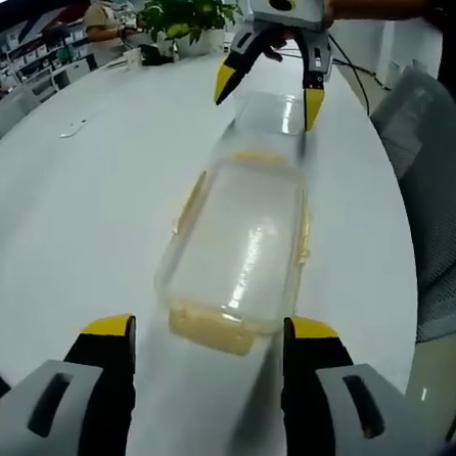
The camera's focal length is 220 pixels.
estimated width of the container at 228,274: 118 millimetres
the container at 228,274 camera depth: 168 millimetres
